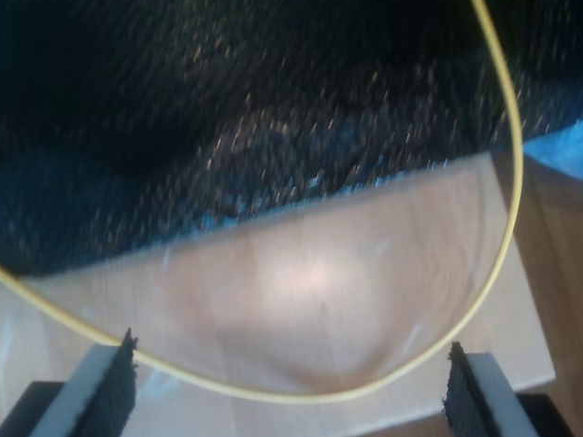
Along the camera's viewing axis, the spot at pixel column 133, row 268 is 44.9 cm out.
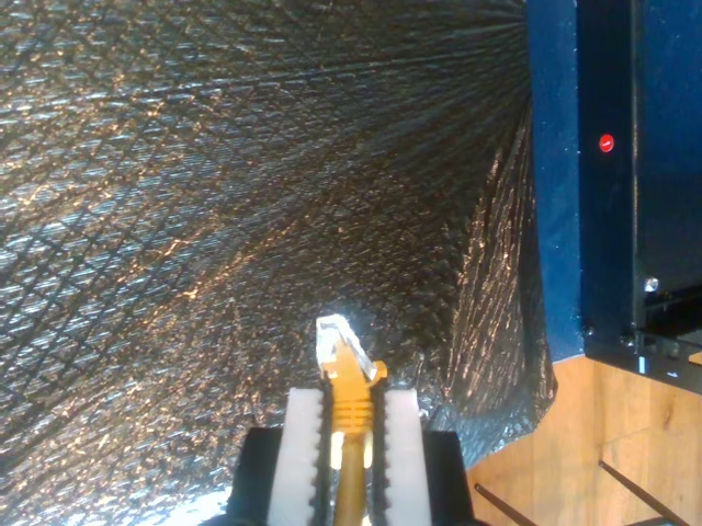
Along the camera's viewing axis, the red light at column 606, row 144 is 42.0 cm out.
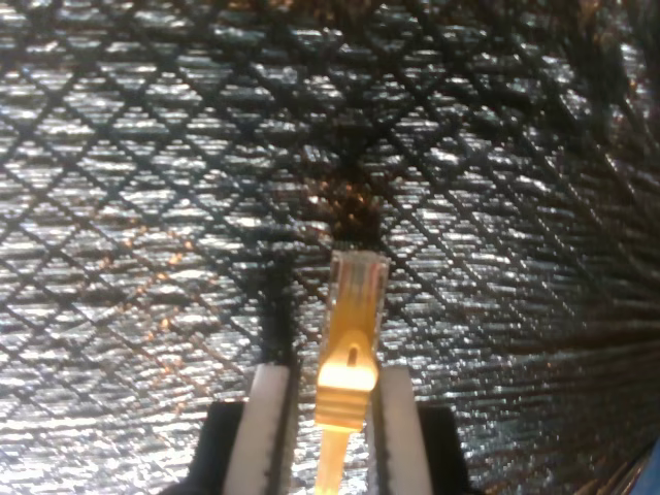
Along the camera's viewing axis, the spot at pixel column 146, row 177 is 11.7 cm out.
